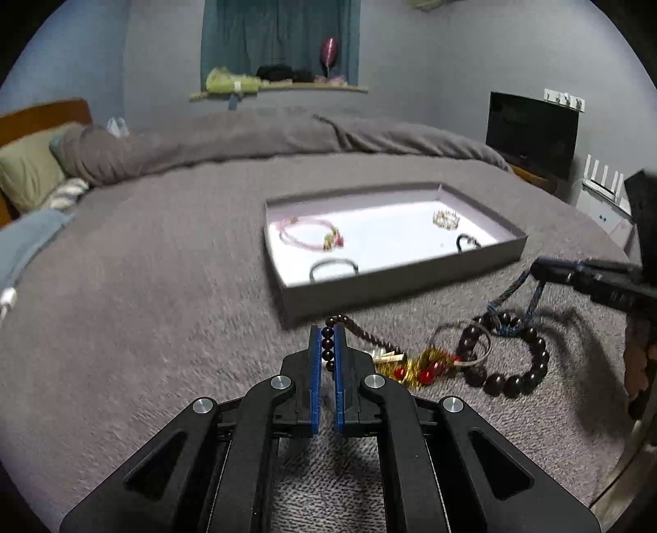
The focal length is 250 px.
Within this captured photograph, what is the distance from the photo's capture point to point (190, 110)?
1606mm

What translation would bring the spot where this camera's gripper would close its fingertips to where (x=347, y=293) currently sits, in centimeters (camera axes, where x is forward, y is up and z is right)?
(6.0, 1.8, 1.4)

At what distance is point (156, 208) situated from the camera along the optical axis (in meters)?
0.397

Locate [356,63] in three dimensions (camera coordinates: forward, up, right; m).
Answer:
(1.758, 1.928, 0.253)

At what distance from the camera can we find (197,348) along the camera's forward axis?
166 millimetres

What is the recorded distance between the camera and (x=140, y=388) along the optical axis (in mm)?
127

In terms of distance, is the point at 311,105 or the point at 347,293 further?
the point at 311,105

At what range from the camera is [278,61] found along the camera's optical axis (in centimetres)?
196.6

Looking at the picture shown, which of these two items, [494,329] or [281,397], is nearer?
[281,397]

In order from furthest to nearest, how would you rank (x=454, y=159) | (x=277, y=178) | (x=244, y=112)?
1. (x=244, y=112)
2. (x=454, y=159)
3. (x=277, y=178)

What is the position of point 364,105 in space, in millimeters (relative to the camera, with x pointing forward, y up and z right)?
(2032, 1578, 342)

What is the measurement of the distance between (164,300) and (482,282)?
0.314 metres

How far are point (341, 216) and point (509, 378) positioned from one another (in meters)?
0.284

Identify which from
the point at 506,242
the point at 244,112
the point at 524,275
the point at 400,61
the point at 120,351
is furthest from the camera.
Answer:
the point at 400,61

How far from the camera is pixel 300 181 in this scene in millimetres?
488

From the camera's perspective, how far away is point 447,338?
0.171 m

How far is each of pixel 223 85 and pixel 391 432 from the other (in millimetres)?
2353

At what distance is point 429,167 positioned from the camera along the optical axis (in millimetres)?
628

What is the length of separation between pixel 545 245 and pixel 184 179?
77.4 centimetres

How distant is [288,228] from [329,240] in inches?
2.44

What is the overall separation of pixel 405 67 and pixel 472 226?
99.76 inches

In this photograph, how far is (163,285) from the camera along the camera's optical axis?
224mm

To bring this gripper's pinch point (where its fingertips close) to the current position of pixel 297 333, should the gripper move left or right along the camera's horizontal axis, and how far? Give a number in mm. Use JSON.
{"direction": "left", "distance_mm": 23}

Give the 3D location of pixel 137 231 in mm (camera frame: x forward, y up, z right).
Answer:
(322, 64, -311)

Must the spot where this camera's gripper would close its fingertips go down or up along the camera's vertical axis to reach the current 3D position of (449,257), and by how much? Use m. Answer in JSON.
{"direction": "up", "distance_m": 0.047}

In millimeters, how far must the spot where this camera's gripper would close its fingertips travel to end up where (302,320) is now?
68

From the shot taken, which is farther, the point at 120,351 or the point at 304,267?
the point at 304,267
